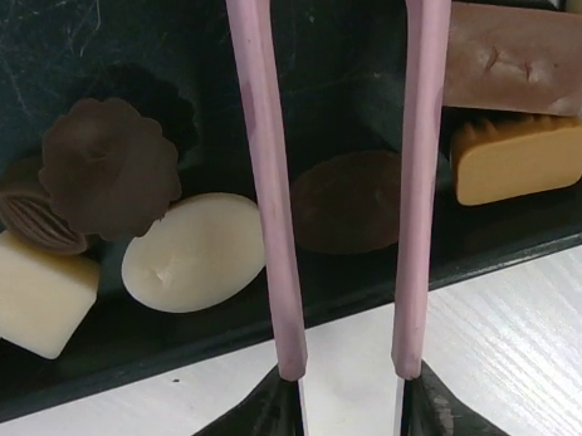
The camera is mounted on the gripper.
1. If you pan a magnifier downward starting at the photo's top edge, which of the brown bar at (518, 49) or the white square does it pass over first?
The brown bar.
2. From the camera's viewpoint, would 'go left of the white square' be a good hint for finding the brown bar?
No.
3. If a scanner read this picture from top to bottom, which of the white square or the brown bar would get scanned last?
The white square.
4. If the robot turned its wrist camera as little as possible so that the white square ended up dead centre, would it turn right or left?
Left.
